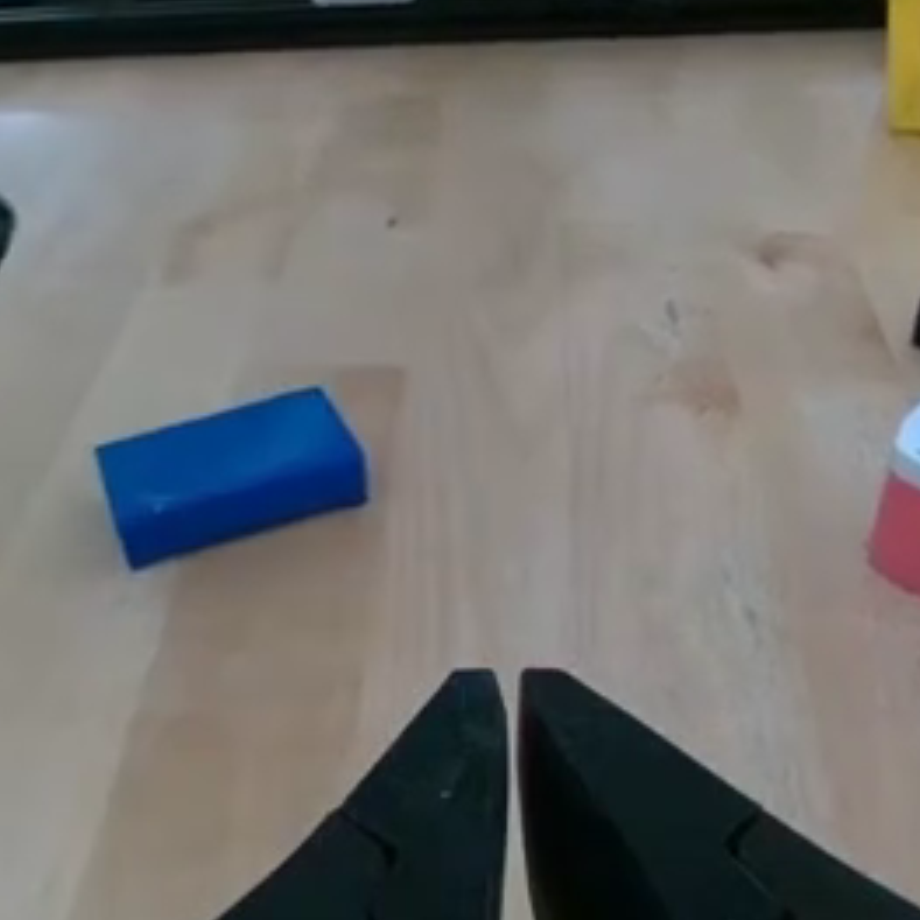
How long is the blue block?
0.061 meters.

Please report the distance between the lens and the blue block.
0.276 meters.

